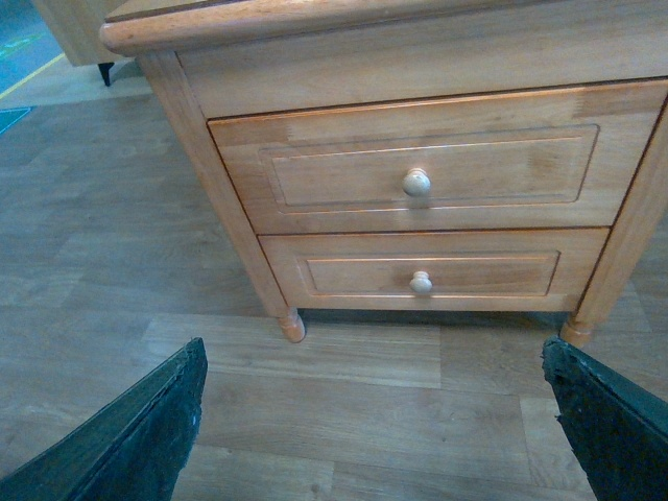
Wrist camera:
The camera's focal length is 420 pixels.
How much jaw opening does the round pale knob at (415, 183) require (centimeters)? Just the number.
2.3

